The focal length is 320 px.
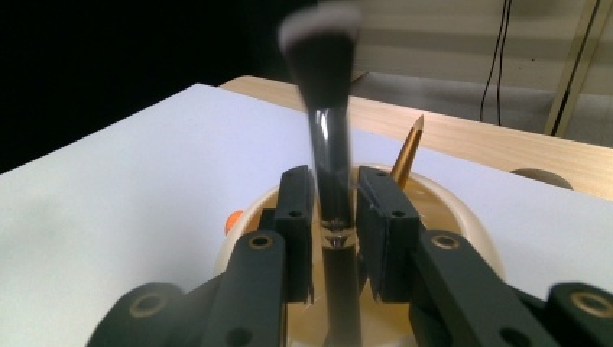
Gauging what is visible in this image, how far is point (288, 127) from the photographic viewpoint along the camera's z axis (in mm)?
387

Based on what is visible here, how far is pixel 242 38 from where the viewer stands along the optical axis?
3.345 feet

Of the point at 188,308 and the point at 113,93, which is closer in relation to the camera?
the point at 188,308

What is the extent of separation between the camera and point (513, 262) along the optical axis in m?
0.20

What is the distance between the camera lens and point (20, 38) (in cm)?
60.3

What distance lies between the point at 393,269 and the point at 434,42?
144.1cm

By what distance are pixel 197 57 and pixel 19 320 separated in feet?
2.68

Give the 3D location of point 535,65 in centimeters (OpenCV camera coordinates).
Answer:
(82.8, -38.5, 112.3)

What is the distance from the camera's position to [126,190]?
341 mm

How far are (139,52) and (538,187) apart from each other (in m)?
0.86

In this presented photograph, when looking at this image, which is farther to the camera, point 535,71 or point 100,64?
point 535,71

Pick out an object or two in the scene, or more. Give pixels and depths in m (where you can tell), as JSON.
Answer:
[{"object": "dark brush", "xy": [328, 145], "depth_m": 0.088}, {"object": "thin orange stick", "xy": [406, 152]}]

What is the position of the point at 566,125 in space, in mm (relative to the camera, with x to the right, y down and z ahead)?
(983, -179, 1177)

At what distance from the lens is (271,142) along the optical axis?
0.37m

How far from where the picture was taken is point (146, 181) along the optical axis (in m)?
0.35

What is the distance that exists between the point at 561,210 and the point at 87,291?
0.35m

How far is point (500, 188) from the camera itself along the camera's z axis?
24.6 centimetres

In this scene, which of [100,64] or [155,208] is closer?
[155,208]
